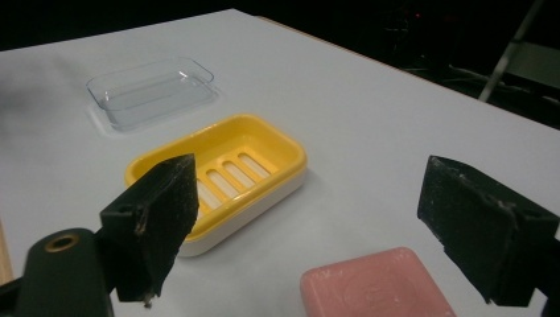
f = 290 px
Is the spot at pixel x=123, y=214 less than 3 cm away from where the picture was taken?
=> no
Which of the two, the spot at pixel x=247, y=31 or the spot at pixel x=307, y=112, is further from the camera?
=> the spot at pixel x=247, y=31
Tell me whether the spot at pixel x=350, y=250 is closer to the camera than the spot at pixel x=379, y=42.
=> yes
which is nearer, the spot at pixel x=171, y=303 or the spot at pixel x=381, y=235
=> the spot at pixel x=171, y=303
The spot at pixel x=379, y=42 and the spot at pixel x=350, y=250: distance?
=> 189.3 cm
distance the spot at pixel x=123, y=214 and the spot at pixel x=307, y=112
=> 30.6 cm
